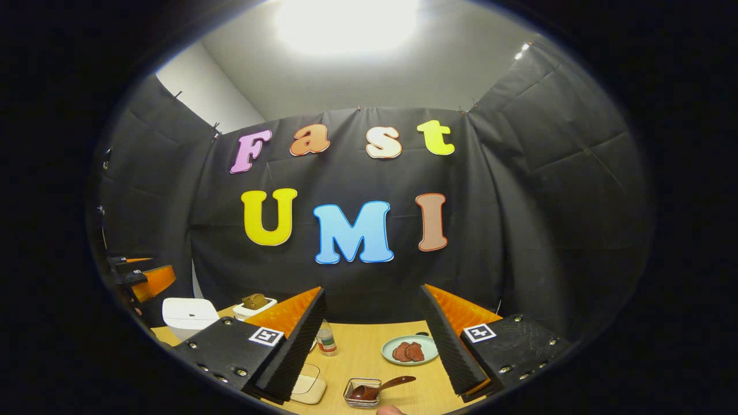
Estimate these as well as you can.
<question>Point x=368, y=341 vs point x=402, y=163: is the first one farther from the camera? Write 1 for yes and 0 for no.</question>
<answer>0</answer>
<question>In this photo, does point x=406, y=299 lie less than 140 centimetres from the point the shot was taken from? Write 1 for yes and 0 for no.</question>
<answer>1</answer>
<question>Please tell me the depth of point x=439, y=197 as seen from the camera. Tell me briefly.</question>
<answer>85.7 centimetres or so.</answer>
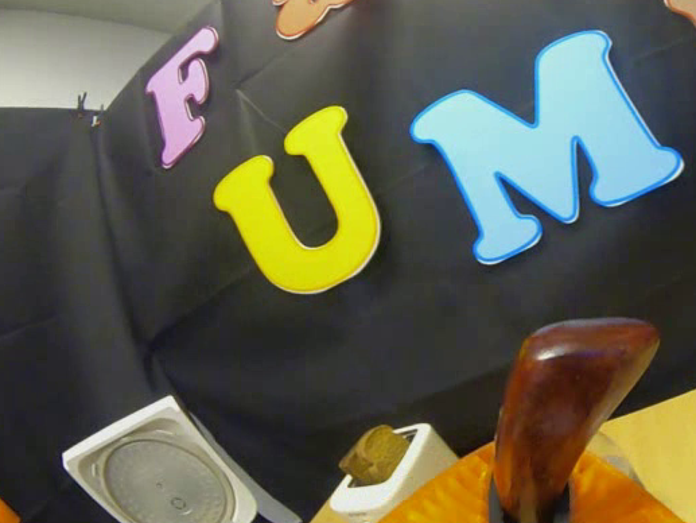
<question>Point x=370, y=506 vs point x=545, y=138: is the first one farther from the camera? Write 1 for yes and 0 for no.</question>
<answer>0</answer>
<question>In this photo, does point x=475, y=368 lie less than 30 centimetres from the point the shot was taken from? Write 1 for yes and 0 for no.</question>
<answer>0</answer>
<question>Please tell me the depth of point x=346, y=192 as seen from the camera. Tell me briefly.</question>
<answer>74.5 centimetres or so.</answer>
